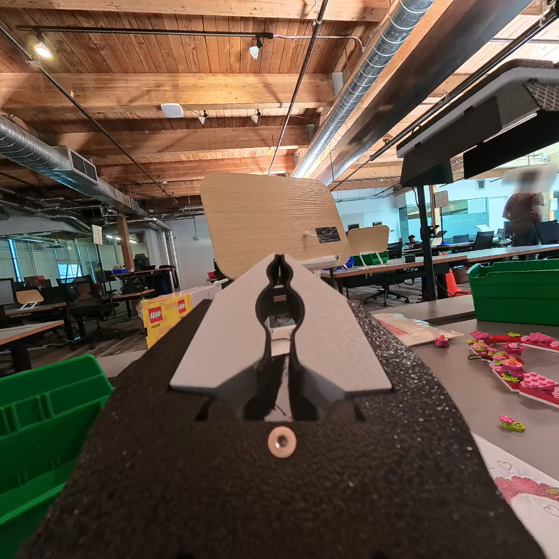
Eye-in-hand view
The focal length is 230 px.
more distant of the yellow lego box near 166,314 / the booklet near 532,490 ... The yellow lego box.
measured depth of the surface at 113,352 ... 312 cm.
the loose pink flower near 441,341 z-depth ... 39 cm.
depth at the wooden stand near 269,220 ... 50 cm.
distance from camera to the surface at 277,22 ... 250 cm.
